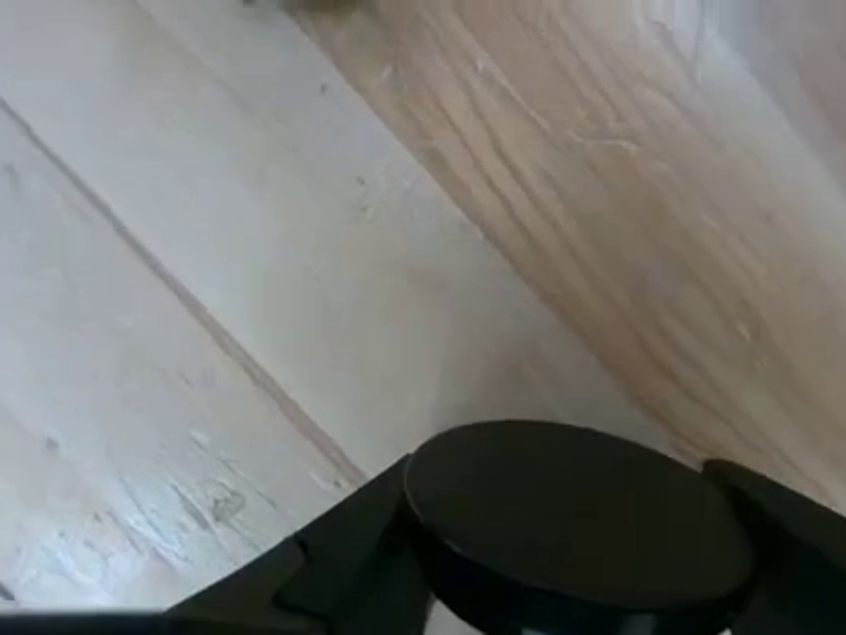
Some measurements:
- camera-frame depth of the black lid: 0.081 m
